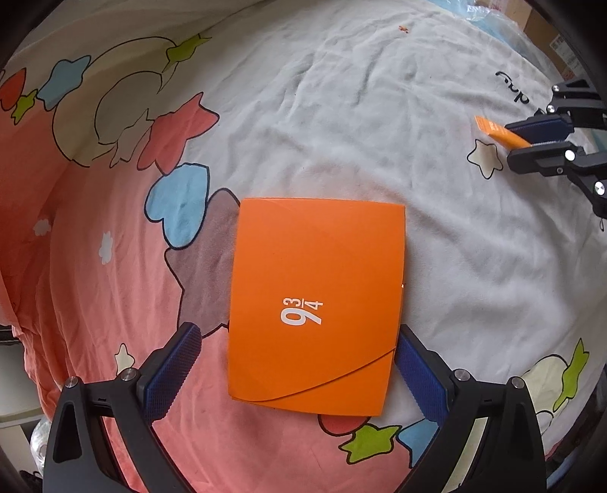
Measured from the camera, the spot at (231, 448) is 12 cm away.
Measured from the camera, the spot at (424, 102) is 12 cm away.
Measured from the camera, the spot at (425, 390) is 7 cm away.
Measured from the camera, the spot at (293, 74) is 14 cm away.
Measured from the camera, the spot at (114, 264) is 15 cm away.
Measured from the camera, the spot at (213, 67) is 16 cm away.
